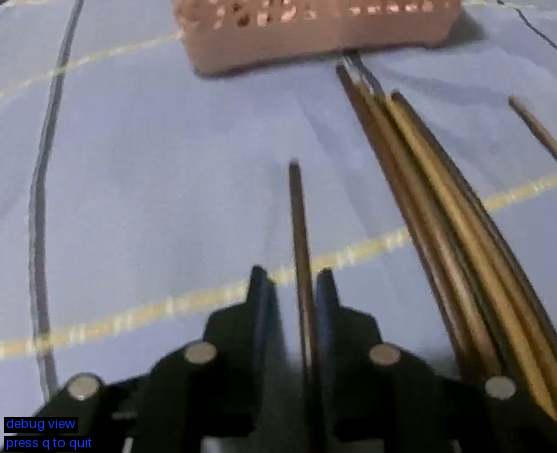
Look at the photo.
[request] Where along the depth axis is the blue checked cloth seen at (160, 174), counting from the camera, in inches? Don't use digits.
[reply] six inches
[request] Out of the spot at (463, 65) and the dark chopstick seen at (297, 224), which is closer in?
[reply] the dark chopstick seen at (297, 224)
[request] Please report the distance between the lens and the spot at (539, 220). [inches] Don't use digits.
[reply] six inches
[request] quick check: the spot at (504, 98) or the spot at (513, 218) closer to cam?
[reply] the spot at (513, 218)
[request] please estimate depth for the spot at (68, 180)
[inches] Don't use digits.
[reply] six inches
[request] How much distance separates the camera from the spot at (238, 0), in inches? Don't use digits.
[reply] six inches
